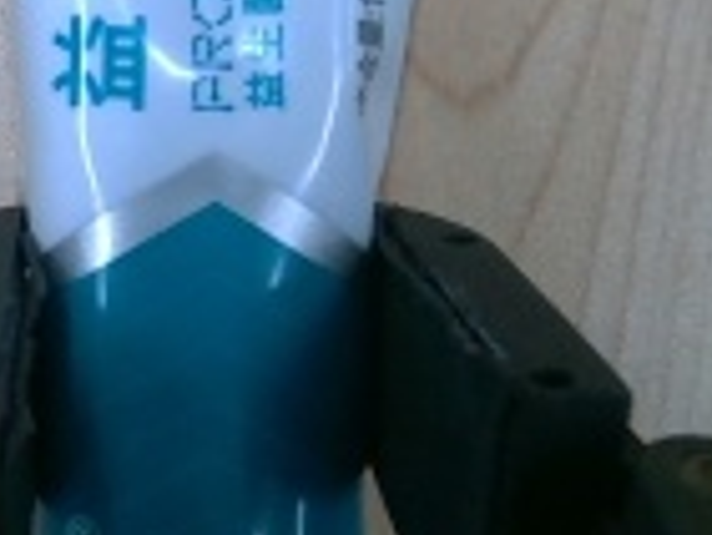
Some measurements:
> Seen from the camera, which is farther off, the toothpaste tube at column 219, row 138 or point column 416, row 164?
Point column 416, row 164.
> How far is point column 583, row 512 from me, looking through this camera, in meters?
Around 0.076 m.
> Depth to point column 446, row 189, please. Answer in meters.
Around 0.114 m.
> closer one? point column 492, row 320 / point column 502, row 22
Point column 492, row 320.
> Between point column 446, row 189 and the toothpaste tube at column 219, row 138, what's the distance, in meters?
Around 0.039 m.
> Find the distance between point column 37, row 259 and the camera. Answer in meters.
Around 0.083 m.
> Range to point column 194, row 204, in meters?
Around 0.080 m.
